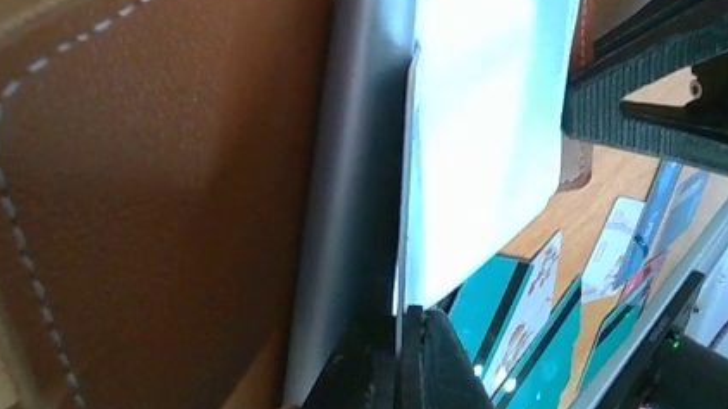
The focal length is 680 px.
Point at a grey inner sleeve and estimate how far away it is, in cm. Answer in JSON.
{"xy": [354, 207], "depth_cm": 11.4}
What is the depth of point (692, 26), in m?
0.174
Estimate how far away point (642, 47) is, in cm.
17.6
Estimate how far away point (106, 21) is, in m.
0.078
